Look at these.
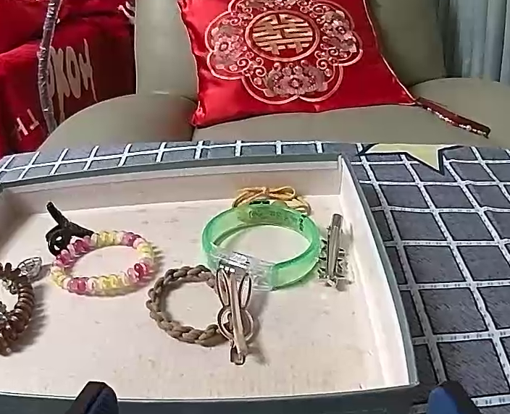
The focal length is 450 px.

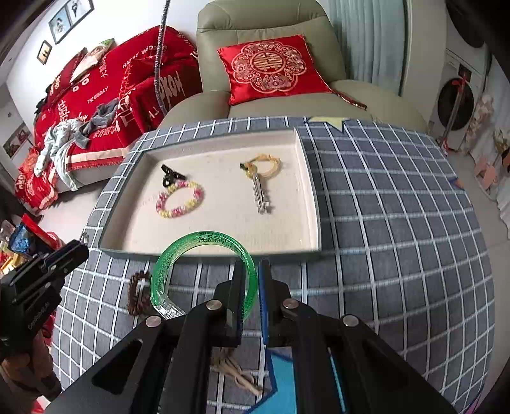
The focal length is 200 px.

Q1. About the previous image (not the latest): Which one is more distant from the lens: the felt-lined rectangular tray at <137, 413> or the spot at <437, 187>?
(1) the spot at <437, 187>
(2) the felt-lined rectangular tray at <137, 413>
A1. (1)

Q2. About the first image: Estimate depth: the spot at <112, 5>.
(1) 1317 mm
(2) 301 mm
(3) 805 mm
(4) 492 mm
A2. (1)

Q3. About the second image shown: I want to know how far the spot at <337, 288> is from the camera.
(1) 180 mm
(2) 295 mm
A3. (1)

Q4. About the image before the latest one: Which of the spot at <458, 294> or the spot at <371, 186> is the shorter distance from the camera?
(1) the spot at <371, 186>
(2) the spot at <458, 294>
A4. (2)

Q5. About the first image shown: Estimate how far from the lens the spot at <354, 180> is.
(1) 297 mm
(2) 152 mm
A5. (1)

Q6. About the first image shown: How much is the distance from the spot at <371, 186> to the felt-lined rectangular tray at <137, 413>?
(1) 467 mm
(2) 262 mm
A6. (2)

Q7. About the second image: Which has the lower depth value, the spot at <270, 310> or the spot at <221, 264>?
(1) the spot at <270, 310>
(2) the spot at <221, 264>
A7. (1)

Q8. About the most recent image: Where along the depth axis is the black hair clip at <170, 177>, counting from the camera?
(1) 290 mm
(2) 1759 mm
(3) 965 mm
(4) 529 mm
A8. (1)

